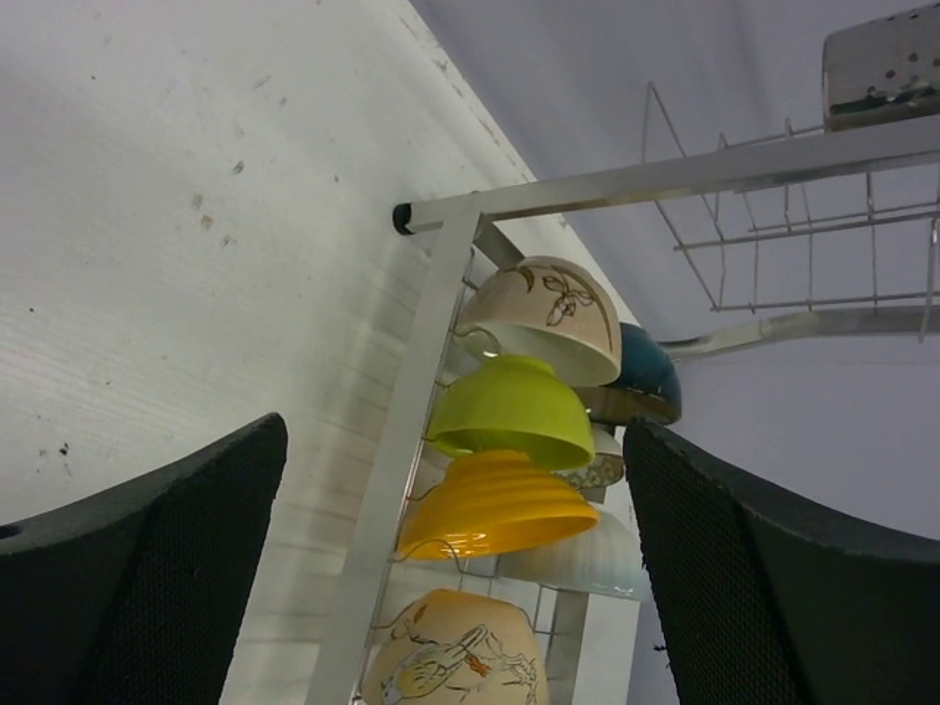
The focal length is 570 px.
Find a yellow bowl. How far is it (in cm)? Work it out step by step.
Location: (494, 505)
Opposite edges: (413, 516), (574, 489)
Size in pixels = √((574 − 413)² + (516 − 489)²) = 163 px
True size ≈ 9.5 cm
Distance = focal length × true size ÷ size in pixels = 570 × 9.5 ÷ 163 = 33.2 cm
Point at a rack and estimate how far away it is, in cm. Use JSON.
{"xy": [790, 160], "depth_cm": 27.7}
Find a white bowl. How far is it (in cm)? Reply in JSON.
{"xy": [598, 561], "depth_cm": 38.7}
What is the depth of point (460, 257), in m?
0.359
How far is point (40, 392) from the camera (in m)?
0.237
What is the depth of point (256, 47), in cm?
31.7
